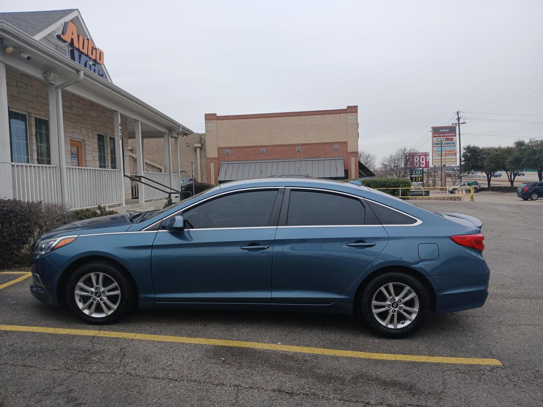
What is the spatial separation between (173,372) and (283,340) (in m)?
1.11

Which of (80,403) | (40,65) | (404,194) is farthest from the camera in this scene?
(404,194)

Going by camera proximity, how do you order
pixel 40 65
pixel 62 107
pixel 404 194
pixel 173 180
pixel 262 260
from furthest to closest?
pixel 404 194, pixel 173 180, pixel 62 107, pixel 40 65, pixel 262 260

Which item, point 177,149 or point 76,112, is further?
point 177,149

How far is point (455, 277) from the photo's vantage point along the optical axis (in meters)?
3.82

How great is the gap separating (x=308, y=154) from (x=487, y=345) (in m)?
30.0

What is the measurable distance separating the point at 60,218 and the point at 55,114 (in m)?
2.93

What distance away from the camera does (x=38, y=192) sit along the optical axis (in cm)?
826

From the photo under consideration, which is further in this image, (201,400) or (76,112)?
(76,112)

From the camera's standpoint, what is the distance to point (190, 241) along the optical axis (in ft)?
13.1

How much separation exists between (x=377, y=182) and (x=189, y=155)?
1701 centimetres

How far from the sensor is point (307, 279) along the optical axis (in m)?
3.90

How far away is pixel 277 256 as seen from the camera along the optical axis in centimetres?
390

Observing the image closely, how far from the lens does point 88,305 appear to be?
13.3 ft

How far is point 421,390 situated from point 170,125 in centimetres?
1473

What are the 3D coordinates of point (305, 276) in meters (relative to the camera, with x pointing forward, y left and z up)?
(3.90, -0.34, -0.73)

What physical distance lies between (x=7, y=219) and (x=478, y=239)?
6659 mm

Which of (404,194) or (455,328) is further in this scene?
(404,194)

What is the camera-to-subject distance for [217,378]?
3131mm

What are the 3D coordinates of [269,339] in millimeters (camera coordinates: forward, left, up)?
(3861, 24, -1346)

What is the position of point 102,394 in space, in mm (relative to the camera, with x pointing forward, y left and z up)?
(2871, 1248, -1409)

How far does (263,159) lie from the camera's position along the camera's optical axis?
33.9m

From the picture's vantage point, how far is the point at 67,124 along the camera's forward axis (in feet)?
38.0
